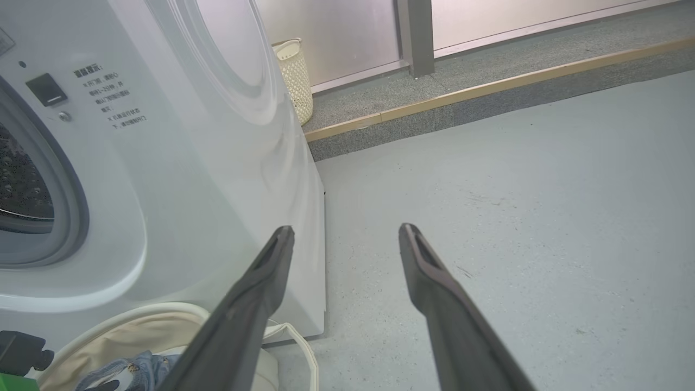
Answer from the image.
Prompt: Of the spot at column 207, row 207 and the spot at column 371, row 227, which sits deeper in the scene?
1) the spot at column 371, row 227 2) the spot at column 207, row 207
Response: 1

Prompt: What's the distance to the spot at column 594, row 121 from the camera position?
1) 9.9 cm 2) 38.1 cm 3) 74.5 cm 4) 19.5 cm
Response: 3

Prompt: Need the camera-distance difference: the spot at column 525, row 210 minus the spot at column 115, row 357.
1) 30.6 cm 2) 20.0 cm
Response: 2

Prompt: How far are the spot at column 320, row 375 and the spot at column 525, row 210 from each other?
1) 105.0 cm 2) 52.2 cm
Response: 2

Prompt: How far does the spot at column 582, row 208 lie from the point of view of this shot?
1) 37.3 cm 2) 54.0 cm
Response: 2

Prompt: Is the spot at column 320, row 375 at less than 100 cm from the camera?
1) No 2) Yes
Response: 2

